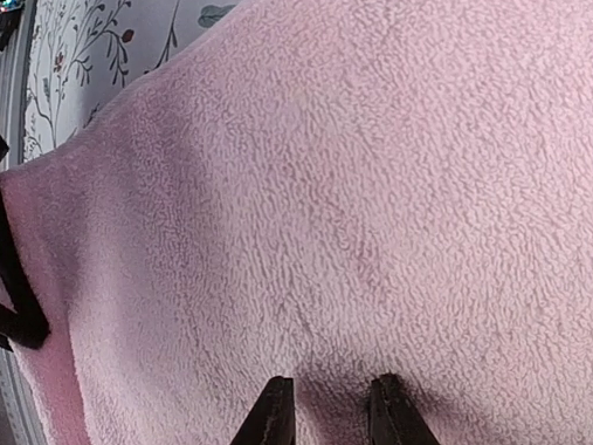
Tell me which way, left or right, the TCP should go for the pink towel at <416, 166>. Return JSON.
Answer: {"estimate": "right"}
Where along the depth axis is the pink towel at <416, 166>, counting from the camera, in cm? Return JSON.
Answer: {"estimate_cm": 9.2}
